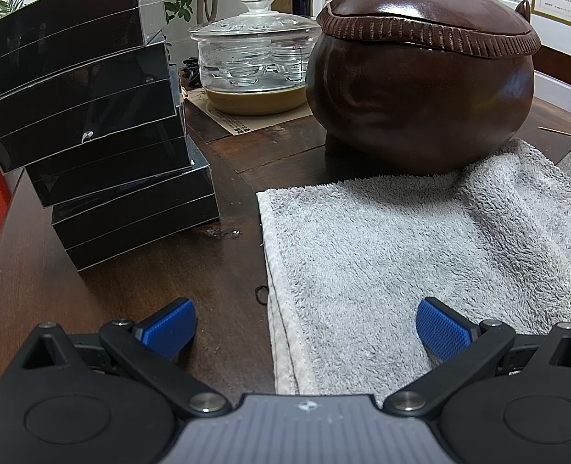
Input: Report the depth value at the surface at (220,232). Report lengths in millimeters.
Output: 213
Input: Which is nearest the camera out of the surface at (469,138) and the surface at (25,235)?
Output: surface at (469,138)
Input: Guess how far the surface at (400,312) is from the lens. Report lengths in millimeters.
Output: 152
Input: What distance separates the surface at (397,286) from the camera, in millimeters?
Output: 165
